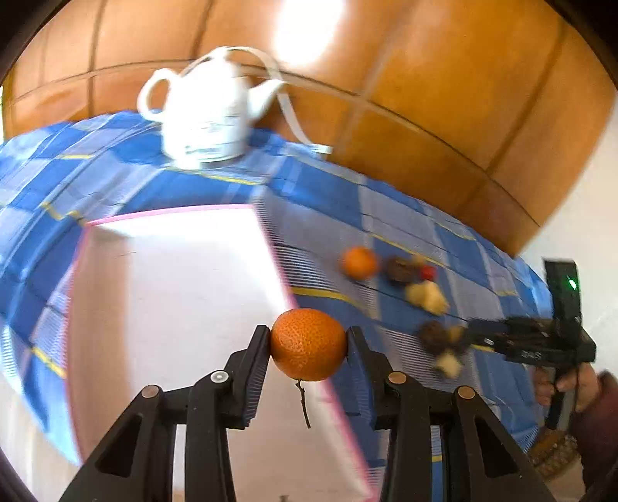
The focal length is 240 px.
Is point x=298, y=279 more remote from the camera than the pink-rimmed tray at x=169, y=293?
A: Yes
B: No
A: Yes
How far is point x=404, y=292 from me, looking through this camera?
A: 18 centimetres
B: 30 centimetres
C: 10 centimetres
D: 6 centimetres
B: 30 centimetres
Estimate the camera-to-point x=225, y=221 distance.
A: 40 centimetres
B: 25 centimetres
B: 25 centimetres
